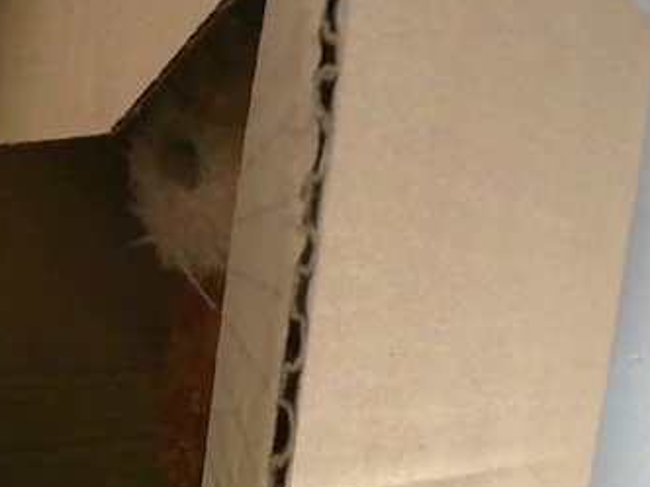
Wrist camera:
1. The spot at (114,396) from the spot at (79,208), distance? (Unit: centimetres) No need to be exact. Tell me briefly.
The spot at (79,208) lies at a distance from the spot at (114,396) of about 6 centimetres.
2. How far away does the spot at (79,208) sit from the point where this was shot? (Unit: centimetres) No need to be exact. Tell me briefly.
The estimated depth of the spot at (79,208) from the camera is 23 centimetres.
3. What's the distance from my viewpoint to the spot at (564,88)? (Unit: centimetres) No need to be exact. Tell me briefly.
The spot at (564,88) lies at roughly 20 centimetres from the camera.
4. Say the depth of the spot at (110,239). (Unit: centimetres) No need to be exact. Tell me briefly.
Along the camera's viewing axis, the spot at (110,239) is 24 centimetres out.
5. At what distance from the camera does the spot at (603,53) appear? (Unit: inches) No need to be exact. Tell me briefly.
The z-distance from the camera to the spot at (603,53) is 9 inches.
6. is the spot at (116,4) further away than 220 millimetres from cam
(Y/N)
N.
